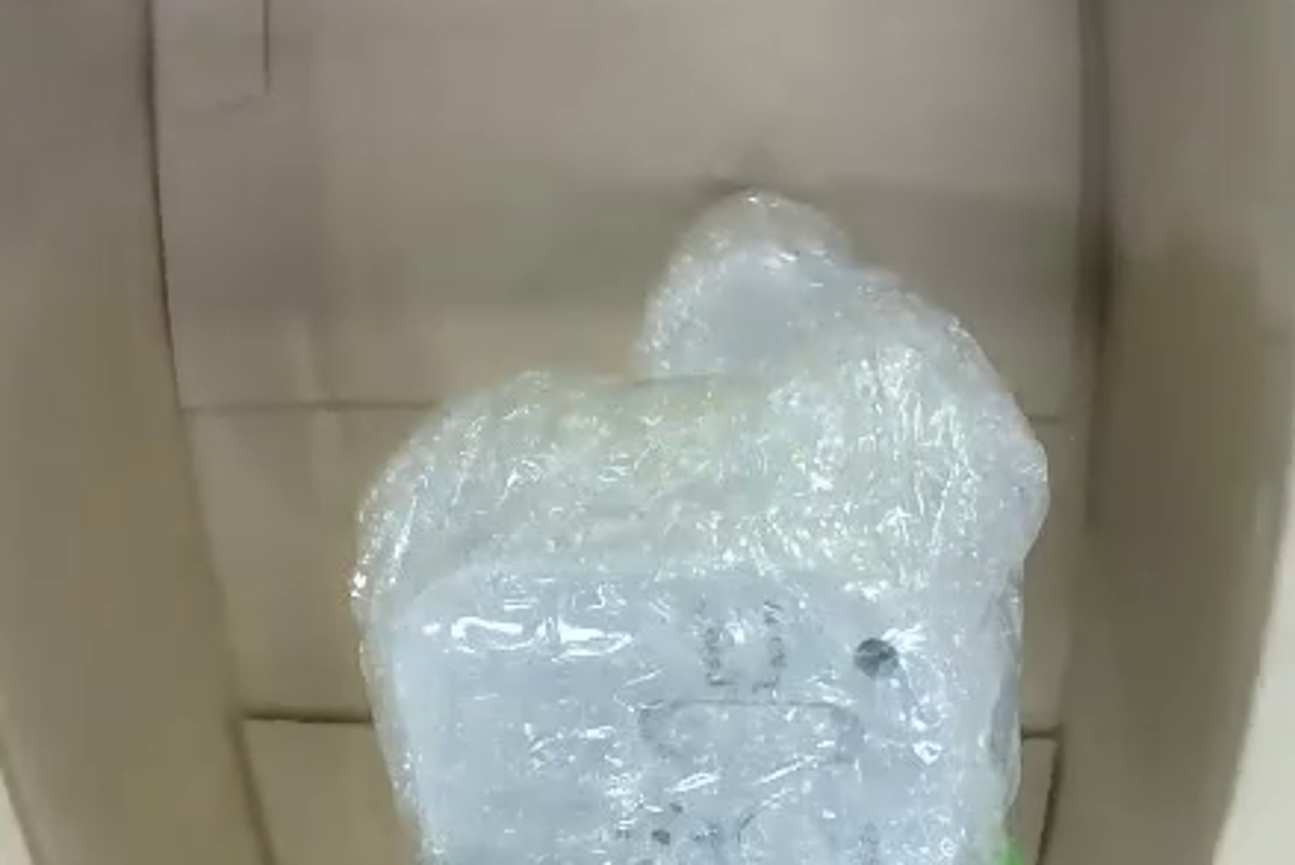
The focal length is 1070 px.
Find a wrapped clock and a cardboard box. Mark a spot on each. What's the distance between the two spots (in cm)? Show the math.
Wrapped clock: at (706, 792), depth ≈ 12.1 cm
Cardboard box: at (30, 464), depth ≈ 21.3 cm
Difference in the image plane ≈ 15.5 cm
Depth difference = 21.3 - 12.1 = 9.2 cm
Distance = √(difference in the image plane² + depth difference²) = √(15.5² + 9.2²) = 18.0 cm
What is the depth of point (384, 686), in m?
0.128
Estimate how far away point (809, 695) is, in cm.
11.5
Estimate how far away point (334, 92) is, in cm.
24.0
